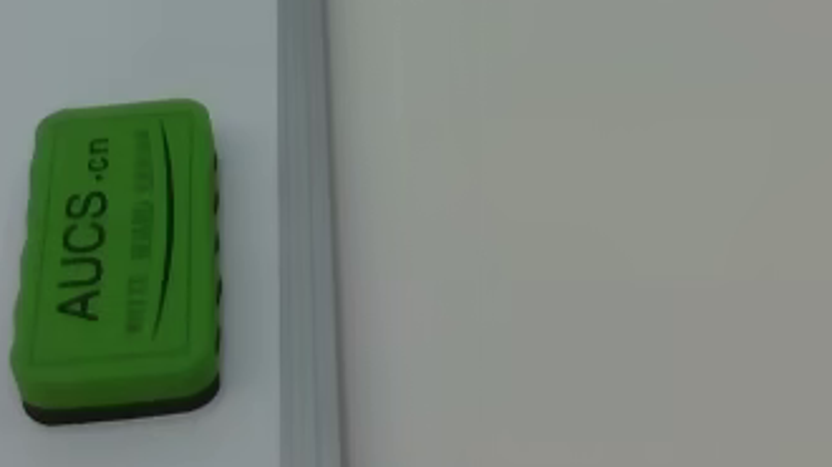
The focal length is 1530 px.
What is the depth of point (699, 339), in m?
0.45
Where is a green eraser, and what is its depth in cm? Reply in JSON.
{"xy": [117, 311], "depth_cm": 43.4}
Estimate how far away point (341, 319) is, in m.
0.46
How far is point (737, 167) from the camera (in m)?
0.49
